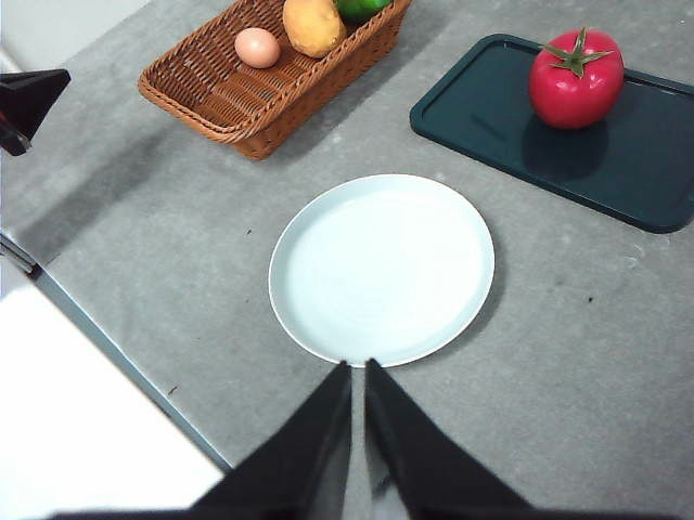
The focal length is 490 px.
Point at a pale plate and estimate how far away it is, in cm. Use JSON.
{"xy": [380, 269], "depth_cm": 41.0}
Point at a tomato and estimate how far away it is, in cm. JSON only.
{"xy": [577, 77], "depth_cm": 39.6}
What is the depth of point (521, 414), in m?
0.329
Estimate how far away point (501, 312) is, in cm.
37.1
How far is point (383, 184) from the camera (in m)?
0.450
